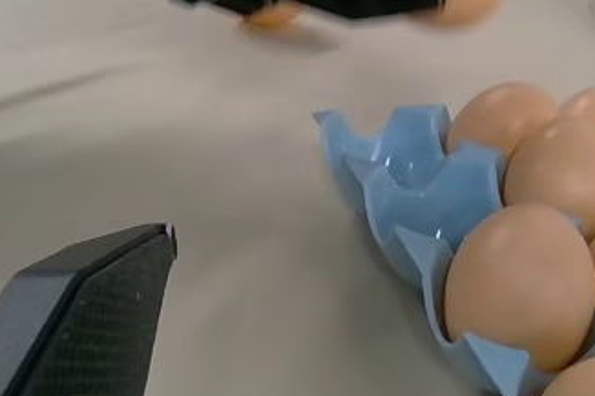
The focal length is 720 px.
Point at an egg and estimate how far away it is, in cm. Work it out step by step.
Pixel: (521, 276)
Endpoints: (454, 258), (593, 304)
Apparent size = √((593 - 454)² + (304 - 258)²) = 146 px
Physical size ≈ 4.1 cm
Depth = focal length × physical size / apparent size = 720 × 4.1 / 146 = 20.2 cm
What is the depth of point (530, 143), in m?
0.266
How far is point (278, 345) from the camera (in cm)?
21.6
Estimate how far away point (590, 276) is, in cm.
20.5
